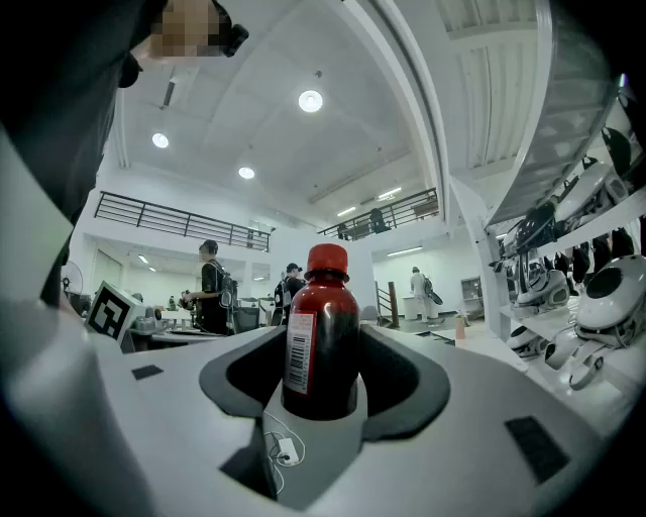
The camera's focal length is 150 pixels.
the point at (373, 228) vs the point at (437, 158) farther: the point at (373, 228)
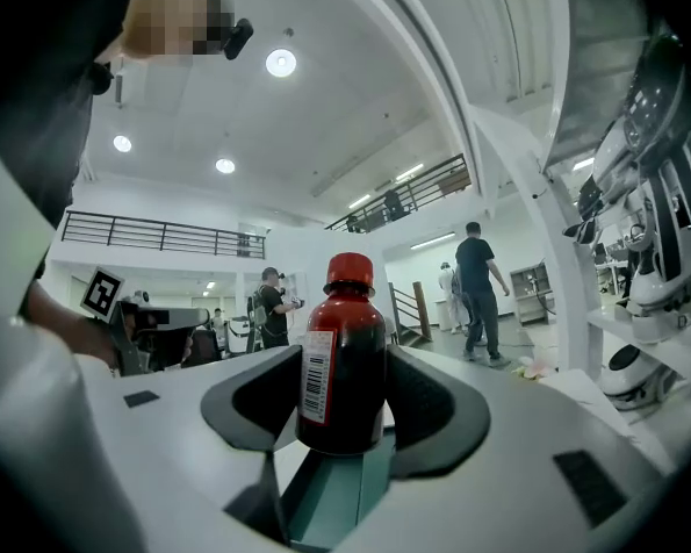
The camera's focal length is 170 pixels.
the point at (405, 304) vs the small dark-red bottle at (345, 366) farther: the point at (405, 304)
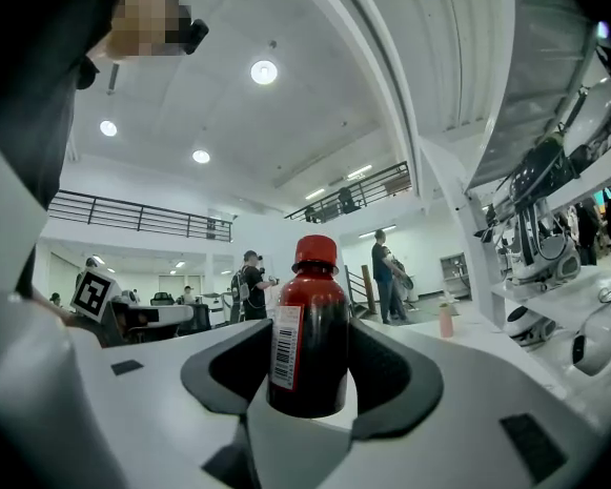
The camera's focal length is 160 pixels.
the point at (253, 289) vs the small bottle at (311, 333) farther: the point at (253, 289)
